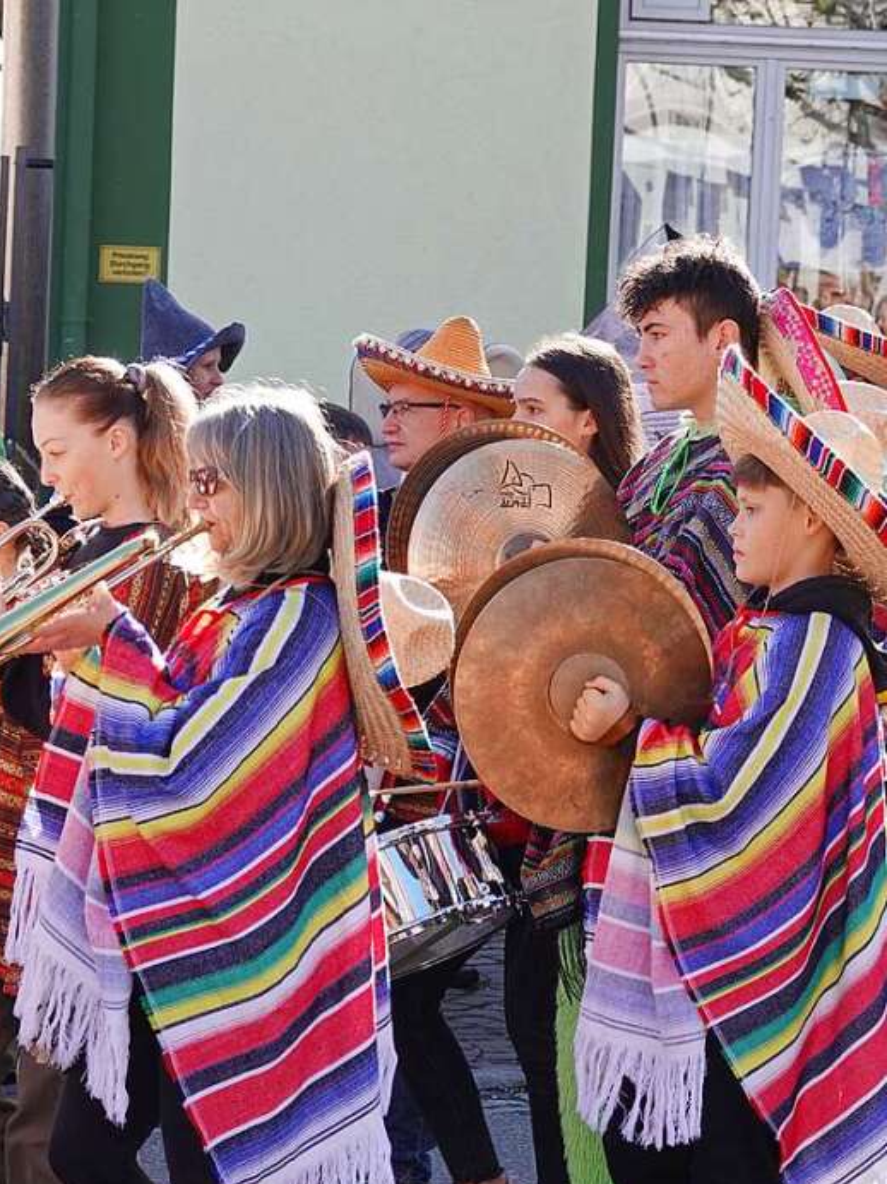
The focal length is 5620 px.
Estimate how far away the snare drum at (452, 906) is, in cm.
925.0
